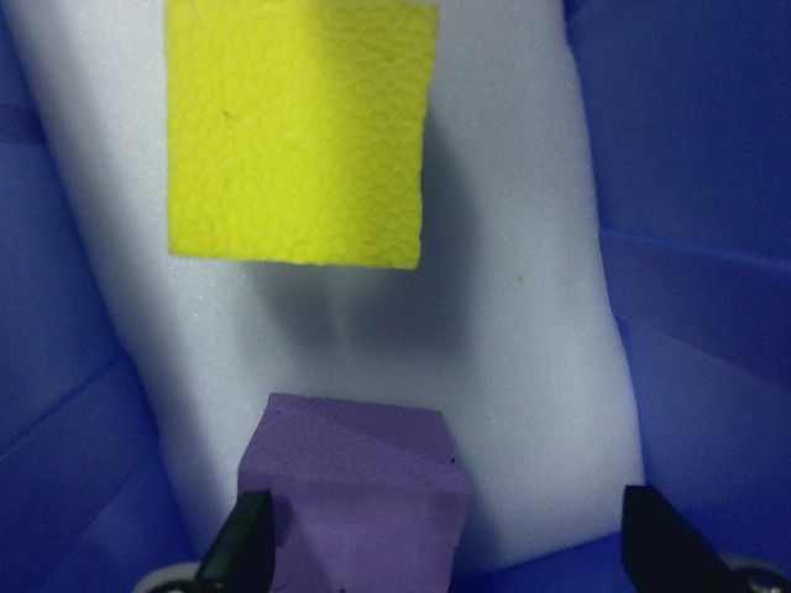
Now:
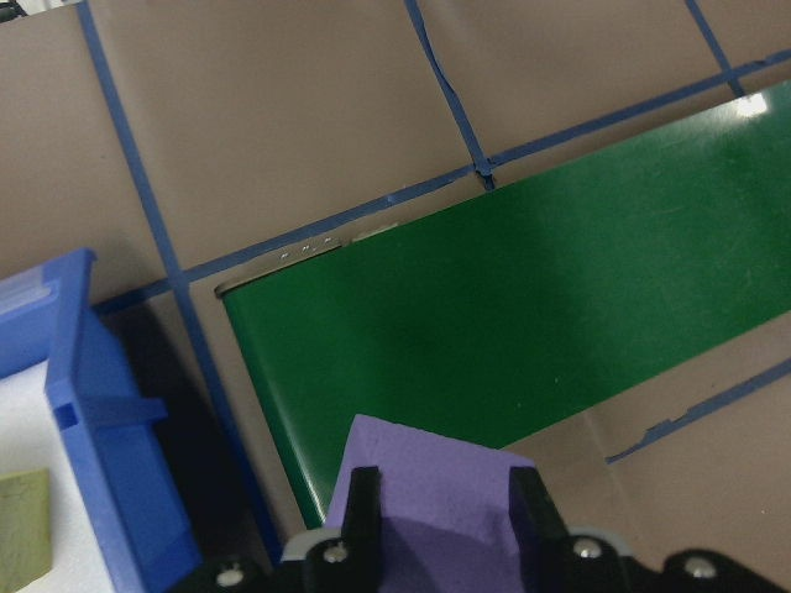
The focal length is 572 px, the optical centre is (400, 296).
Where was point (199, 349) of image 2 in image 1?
out of view
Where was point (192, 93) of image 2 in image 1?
out of view
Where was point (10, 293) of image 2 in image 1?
out of view
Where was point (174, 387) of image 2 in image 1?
out of view
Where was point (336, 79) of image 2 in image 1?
out of view
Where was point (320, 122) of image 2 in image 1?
out of view
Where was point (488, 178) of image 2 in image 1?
out of view
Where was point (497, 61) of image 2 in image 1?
out of view
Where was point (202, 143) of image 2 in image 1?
out of view
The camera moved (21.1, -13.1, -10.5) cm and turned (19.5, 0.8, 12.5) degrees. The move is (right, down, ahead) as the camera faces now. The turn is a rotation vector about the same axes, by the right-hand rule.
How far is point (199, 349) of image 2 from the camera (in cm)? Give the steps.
Same point in image 1: out of view, so can't triangulate
Depth ≈ 38.7 cm
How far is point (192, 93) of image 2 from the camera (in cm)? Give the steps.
Same point in image 1: out of view, so can't triangulate
Depth ≈ 41.3 cm
